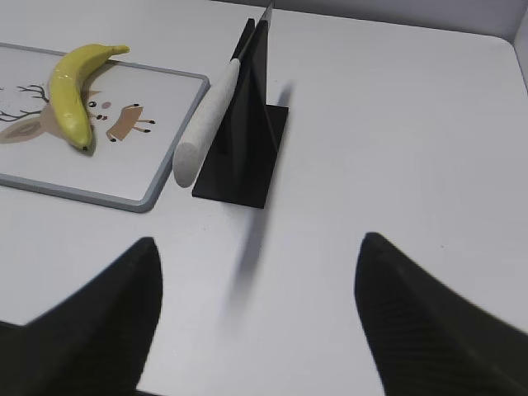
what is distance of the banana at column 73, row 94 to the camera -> Somewhere near 46.4 cm.
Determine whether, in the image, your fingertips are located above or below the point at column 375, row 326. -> In the image, the fingertips are above the point at column 375, row 326.
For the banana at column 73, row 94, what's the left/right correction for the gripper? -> 20.8 cm left or so.
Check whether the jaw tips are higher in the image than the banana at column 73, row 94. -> No.
